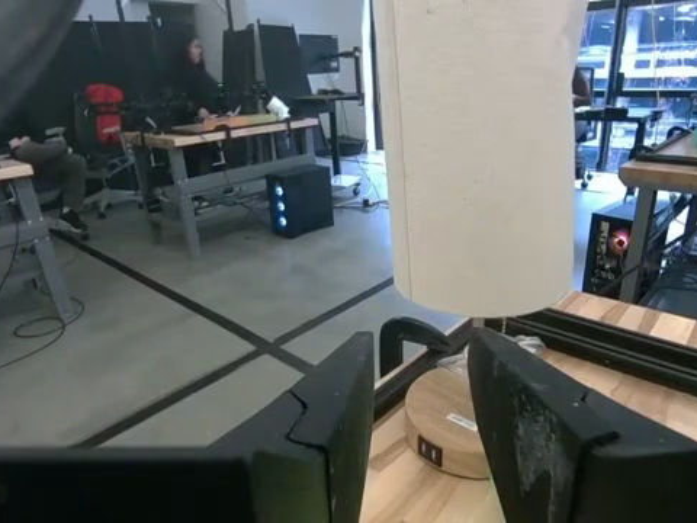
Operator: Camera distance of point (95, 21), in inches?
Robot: about 152in
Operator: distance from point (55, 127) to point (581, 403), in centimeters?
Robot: about 452cm
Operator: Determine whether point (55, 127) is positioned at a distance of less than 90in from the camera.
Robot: no
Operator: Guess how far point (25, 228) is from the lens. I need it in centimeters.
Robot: about 265cm
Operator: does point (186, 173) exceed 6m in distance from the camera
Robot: no
